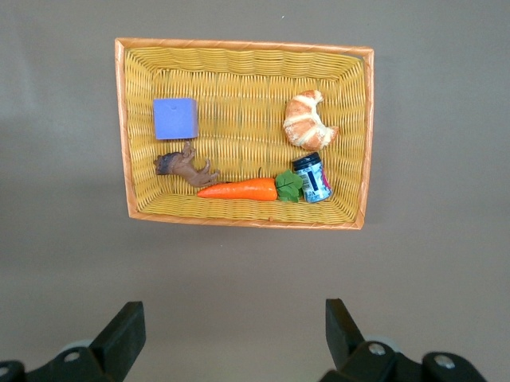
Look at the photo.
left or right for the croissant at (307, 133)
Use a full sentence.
In this image, the croissant at (307, 133) sits on the gripper's right.
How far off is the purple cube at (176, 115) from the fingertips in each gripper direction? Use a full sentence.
Reaching the purple cube at (176, 115) means the fingers travel 4.4 in left, 5.6 in up and 13.3 in forward.
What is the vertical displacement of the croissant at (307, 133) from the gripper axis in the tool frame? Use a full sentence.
Seen from the wrist camera, the croissant at (307, 133) sits off the gripper axis vertically, at 4.6 in up.
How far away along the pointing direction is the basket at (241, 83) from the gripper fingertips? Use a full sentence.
Projected onto the approach axis, the distance from the fingertips to the basket at (241, 83) comes to 15.4 in.
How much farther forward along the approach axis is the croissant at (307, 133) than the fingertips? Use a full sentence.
Along the gripper's pointing direction, the croissant at (307, 133) lies ahead of the fingertips by 13.9 in.
